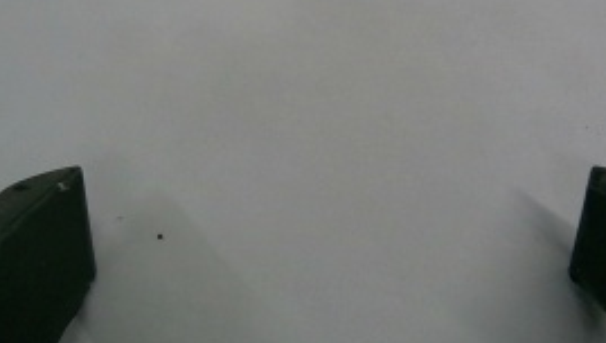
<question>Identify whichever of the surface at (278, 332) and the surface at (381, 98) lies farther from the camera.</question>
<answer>The surface at (381, 98)</answer>
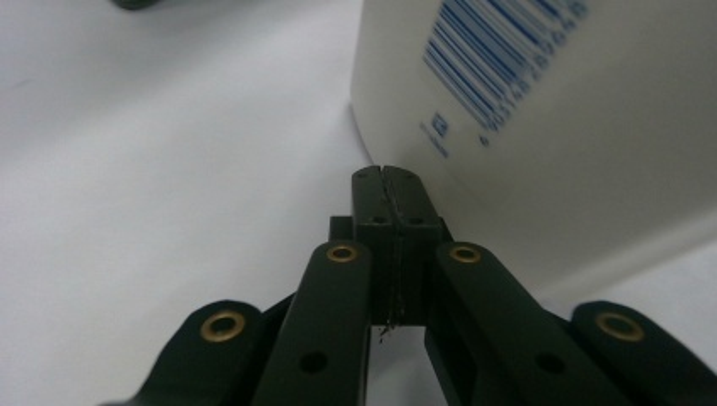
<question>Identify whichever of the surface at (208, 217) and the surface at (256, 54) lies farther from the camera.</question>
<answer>The surface at (256, 54)</answer>
